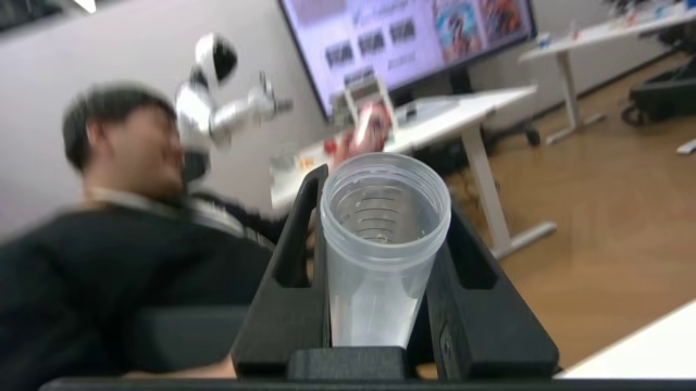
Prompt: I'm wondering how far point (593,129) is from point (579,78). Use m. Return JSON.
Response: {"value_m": 1.16}

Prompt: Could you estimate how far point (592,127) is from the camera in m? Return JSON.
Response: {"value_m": 2.64}

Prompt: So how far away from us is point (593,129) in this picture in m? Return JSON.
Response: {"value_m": 2.61}

